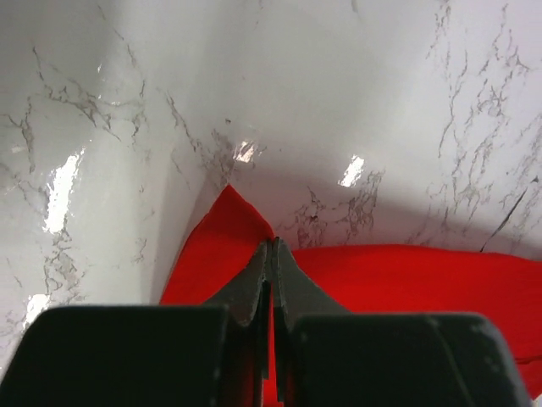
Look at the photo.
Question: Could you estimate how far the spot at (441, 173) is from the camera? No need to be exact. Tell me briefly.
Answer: 25 centimetres, roughly.

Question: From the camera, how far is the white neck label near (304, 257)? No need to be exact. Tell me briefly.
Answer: I'd need a view that shows the white neck label, and this one doesn't.

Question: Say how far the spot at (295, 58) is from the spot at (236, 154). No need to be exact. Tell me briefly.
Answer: About 6 centimetres, straight-line.

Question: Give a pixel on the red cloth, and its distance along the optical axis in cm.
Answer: (222, 246), 22 centimetres

